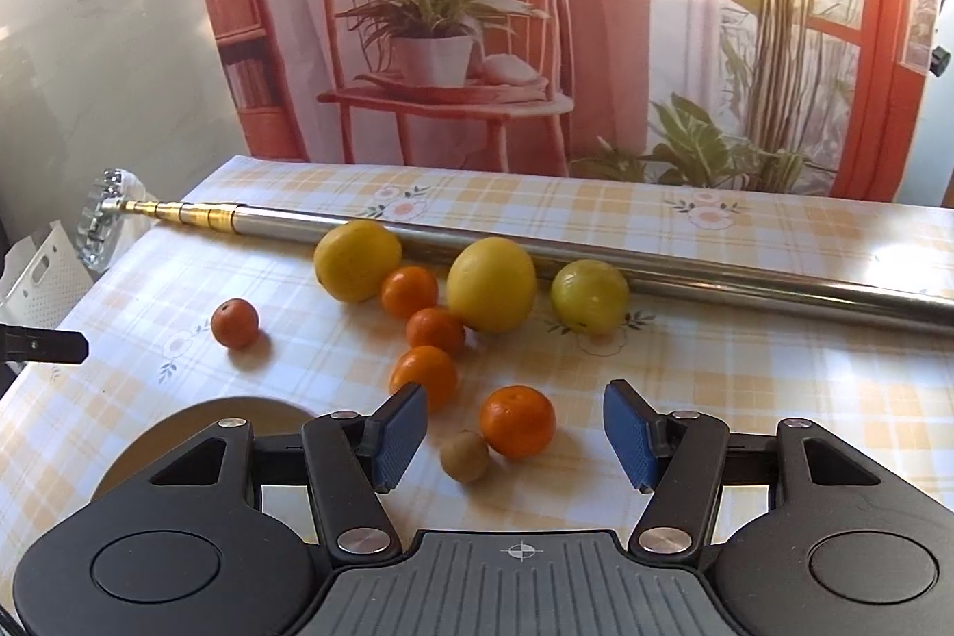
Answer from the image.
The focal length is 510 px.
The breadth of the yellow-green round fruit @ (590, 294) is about 46 millimeters.
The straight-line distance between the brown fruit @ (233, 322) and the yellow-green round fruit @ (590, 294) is 244 millimeters.
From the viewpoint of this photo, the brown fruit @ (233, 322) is 319 millimeters away.
